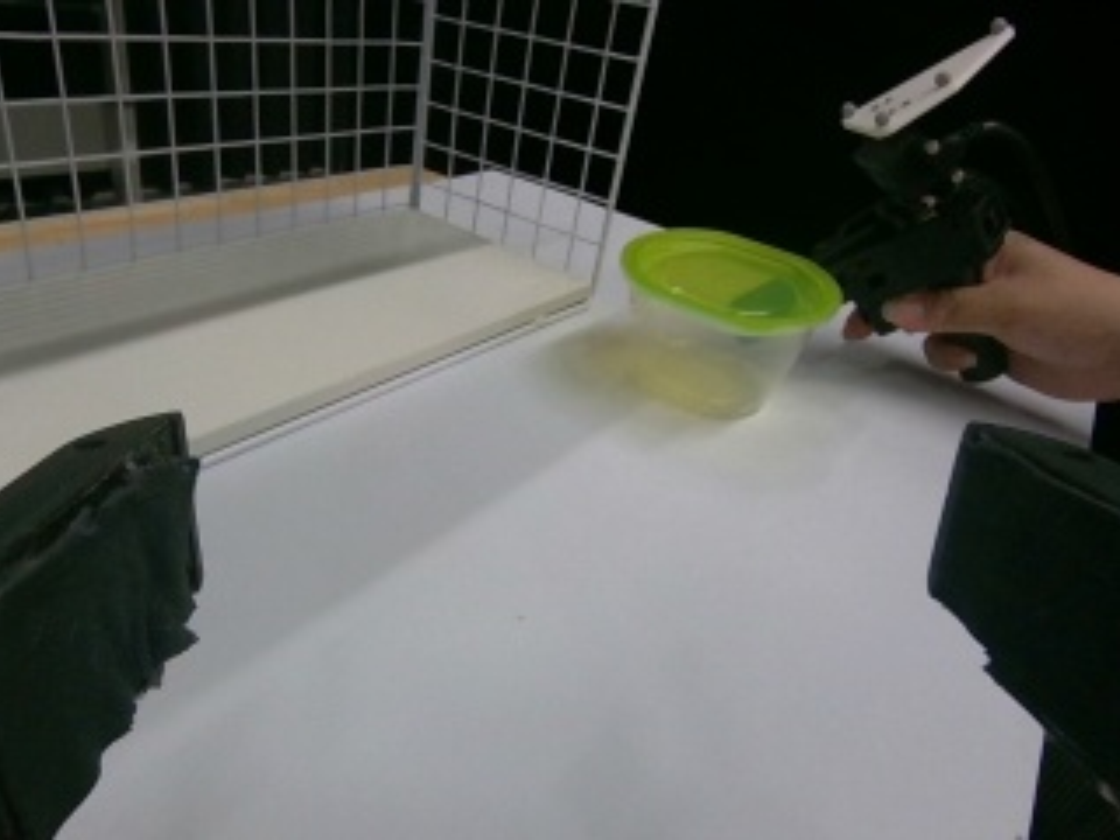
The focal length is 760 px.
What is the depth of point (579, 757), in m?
0.203
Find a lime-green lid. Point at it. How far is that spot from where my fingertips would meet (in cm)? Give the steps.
Where the fingertips would meet: at (558, 470), depth ≈ 11.4 cm
Lime-green lid: at (722, 274), depth ≈ 41.4 cm
Ahead = object depth − fingertip depth = 41.4 − 11.4 = 30.0 cm
Right of the fingertips ≈ 11.5 cm
Down from the fingertips ≈ -8.7 cm
Straight-line distance = √(ahead² + right² + down²) = √(30.0² + 11.5² + (-8.7)²) = 33.3 cm
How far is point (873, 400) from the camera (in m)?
0.416
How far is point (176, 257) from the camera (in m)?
0.404
